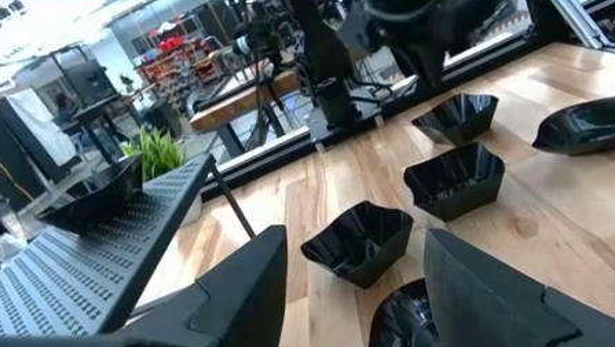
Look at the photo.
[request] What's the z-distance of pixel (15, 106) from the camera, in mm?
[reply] Maybe 3216 millimeters.
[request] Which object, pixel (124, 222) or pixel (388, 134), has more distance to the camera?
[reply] Pixel (388, 134) is farther.
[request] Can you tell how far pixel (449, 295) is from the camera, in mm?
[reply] Maybe 90 millimeters.
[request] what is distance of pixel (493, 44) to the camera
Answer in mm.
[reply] 726 millimeters, roughly.
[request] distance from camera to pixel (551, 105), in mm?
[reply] Looks like 509 millimeters.
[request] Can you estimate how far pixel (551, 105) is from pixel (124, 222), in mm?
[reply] About 483 millimeters apart.
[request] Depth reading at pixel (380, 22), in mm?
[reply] Estimated at 443 millimeters.
